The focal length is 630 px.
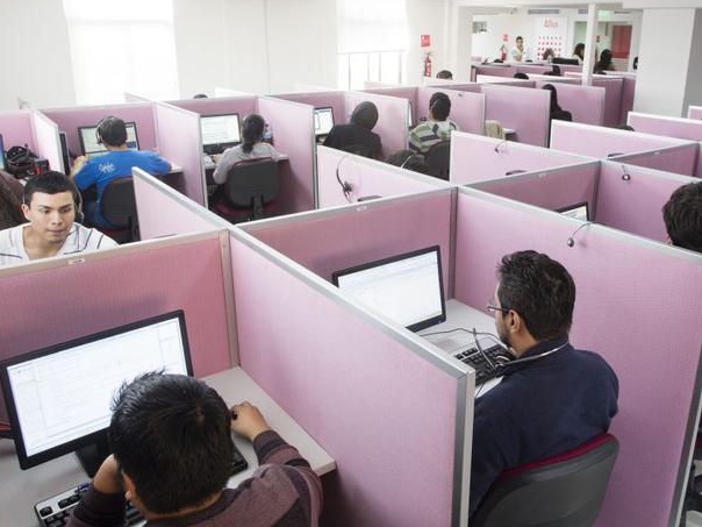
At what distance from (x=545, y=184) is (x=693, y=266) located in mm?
1023

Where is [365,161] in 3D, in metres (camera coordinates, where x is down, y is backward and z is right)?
(-0.46, -2.85, 0.07)

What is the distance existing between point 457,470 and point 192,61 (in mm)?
8550

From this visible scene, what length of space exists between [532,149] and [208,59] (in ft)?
22.6

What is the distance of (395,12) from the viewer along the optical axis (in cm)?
1063

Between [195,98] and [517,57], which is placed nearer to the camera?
[195,98]

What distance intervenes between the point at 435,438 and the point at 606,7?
42.3 feet

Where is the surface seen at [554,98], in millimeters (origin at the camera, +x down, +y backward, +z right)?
(-1817, -6755, 2248)

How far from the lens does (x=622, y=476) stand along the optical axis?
6.42 feet

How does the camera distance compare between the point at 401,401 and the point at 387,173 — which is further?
the point at 387,173

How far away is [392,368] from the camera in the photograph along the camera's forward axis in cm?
130

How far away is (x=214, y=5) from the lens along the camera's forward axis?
28.6 feet

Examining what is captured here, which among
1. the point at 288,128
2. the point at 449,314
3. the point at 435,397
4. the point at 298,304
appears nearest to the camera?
the point at 435,397

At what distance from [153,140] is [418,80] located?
6971mm

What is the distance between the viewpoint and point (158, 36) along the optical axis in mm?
8572

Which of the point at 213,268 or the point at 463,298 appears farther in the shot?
the point at 463,298

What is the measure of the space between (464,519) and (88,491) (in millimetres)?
738

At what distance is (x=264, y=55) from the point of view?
929 cm

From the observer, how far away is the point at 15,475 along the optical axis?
5.23 feet

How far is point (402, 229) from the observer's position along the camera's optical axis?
233 cm

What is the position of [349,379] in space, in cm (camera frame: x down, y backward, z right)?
(27, -145, 0)

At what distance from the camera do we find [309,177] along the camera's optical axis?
189 inches

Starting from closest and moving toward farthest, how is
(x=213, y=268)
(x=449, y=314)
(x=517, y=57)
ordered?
(x=213, y=268)
(x=449, y=314)
(x=517, y=57)
